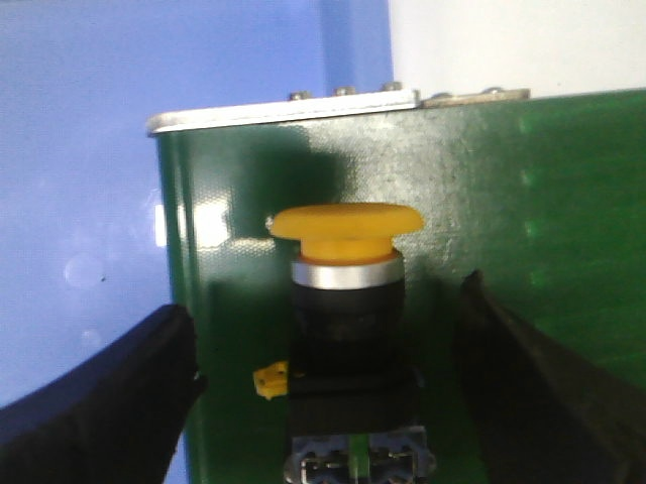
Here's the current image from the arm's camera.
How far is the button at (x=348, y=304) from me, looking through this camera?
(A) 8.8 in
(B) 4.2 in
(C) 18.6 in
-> B
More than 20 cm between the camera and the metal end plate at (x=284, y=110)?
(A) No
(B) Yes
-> A
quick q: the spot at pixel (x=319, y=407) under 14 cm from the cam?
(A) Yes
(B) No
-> A
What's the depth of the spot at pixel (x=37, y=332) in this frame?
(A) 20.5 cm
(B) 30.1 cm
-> A
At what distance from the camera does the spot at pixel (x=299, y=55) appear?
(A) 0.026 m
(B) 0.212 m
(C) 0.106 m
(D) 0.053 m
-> B
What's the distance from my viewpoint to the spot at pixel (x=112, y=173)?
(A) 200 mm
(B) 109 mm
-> A
